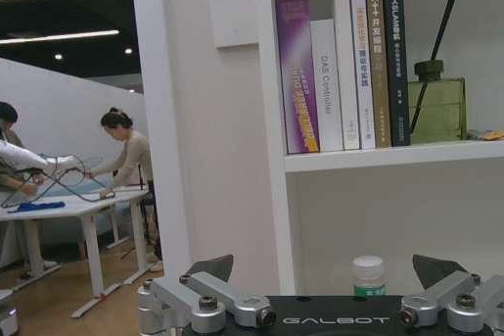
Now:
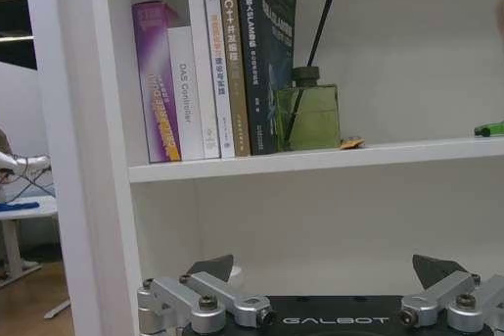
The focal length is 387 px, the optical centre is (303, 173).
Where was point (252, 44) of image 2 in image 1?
[396, 37]
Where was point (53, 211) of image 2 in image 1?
[79, 210]
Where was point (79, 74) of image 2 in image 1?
[182, 69]
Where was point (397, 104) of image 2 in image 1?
[499, 99]
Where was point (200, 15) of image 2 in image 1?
[345, 7]
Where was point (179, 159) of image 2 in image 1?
[318, 150]
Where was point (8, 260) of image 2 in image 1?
[29, 259]
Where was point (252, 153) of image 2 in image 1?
[392, 144]
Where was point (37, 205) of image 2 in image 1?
[63, 204]
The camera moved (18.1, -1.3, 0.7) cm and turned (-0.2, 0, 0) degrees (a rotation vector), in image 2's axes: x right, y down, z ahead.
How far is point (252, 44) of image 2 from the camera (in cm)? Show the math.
Same point in image 1: (396, 37)
Lens distortion: small
Without the rotation = (396, 37) rotated by (0.2, 0, 0) degrees = (396, 35)
Disparity in x = 396 - 252 = 144 px
Pixels from centre = 396 - 303 = 93 px
Depth = (focal length * move right - pixels from centre * move ahead) / disparity = (387 * 18.1 - 93 * 0.7) / 144 = (7004.7 - 65.1) / 144 = 6939.6 / 144 = 48.2 cm
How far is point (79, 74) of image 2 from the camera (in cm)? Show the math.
Same point in image 1: (182, 69)
Lens distortion: small
Without the rotation = (182, 69) rotated by (0.2, 0, 0) degrees = (182, 68)
Disparity in x = 182 - 79 = 103 px
Pixels from centre = 182 - 303 = -121 px
Depth = (focal length * move right - pixels from centre * move ahead) / disparity = (387 * 18.1 - (-121) * 0.7) / 103 = (7004.7 - (-84.7)) / 103 = 7089.4 / 103 = 68.8 cm
